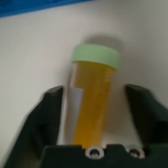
When you look at this photo, can you tell me which of the two, the spot at pixel 58,48 or the tube at pixel 91,91, is positioned farther away from the camera that took it?
=> The spot at pixel 58,48.
Camera distance of the spot at pixel 104,100?
=> 9.2 centimeters.
I'd like the distance from the camera to the spot at pixel 96,86.
=> 8.9 centimeters.
Work out which of the spot at pixel 48,6 and the spot at pixel 85,45 is closer to the camera.
=> The spot at pixel 85,45.
